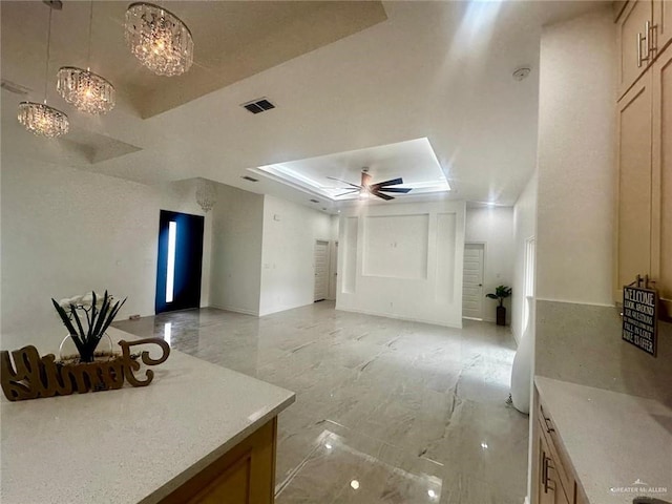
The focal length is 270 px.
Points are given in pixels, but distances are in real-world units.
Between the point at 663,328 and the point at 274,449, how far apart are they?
1783 millimetres

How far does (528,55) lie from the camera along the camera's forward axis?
1696mm

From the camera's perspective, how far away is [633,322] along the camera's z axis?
114cm

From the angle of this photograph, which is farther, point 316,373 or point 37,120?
point 316,373

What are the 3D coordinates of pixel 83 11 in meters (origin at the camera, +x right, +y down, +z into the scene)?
(-1.69, -1.61, 1.83)

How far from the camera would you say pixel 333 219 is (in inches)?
359

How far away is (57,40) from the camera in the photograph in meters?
2.03

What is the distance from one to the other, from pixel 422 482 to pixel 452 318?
4.58m

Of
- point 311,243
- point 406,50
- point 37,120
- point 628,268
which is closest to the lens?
point 628,268

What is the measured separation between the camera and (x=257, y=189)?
577cm

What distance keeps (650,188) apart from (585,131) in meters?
0.47

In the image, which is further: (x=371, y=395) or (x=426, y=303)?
(x=426, y=303)

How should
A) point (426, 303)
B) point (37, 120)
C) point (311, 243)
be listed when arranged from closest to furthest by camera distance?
point (37, 120), point (426, 303), point (311, 243)

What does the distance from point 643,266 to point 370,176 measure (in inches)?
154

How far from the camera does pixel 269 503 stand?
1100mm

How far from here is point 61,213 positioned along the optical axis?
4.61 metres

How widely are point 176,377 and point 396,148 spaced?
12.2 feet

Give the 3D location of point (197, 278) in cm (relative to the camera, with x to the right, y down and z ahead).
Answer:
(-355, 69, 700)

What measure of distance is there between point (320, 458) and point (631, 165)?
98.1 inches

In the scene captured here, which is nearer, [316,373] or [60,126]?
[60,126]

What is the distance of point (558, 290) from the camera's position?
4.69 ft

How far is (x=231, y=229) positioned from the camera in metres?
6.98

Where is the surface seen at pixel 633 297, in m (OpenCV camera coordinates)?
(1.22, 0.19, 1.12)
